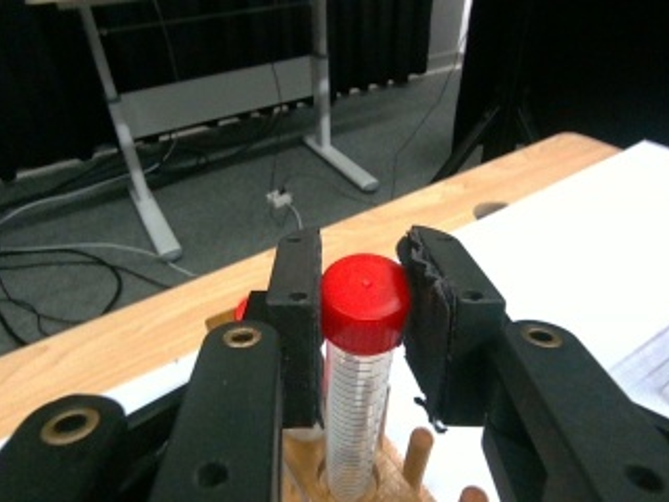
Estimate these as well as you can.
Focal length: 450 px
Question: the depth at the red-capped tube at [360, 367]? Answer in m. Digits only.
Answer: 0.093

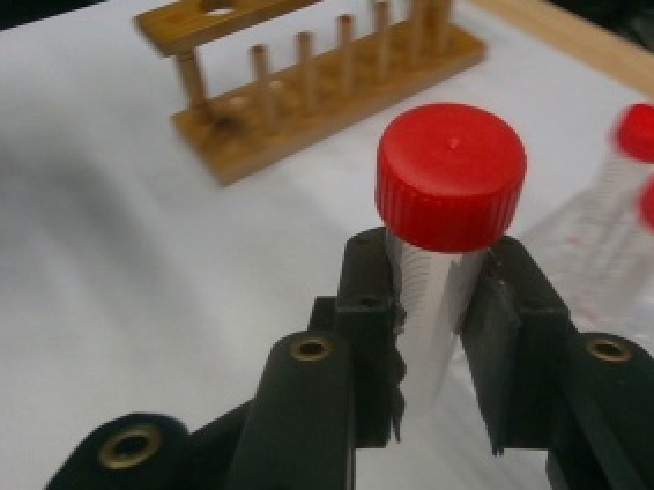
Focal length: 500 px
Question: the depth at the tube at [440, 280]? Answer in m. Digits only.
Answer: 0.079

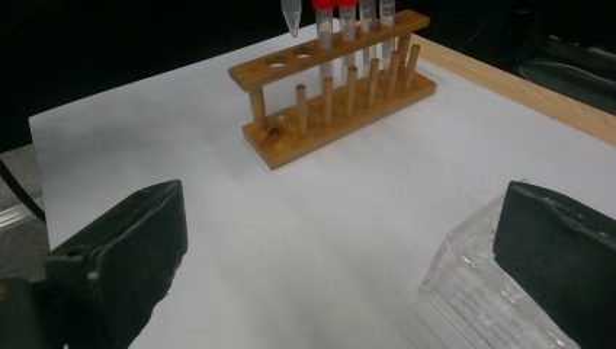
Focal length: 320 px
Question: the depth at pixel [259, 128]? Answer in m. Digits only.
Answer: 0.338

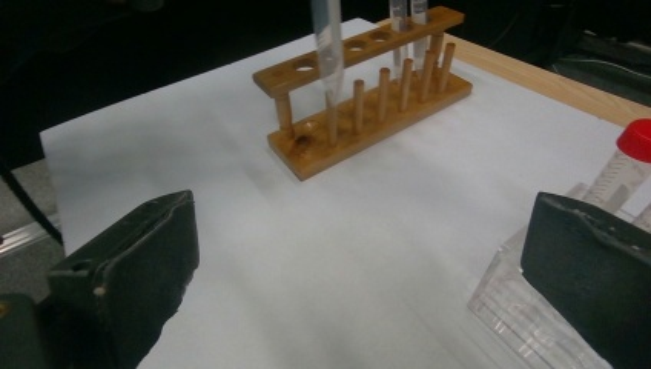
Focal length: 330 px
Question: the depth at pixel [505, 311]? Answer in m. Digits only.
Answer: 0.219

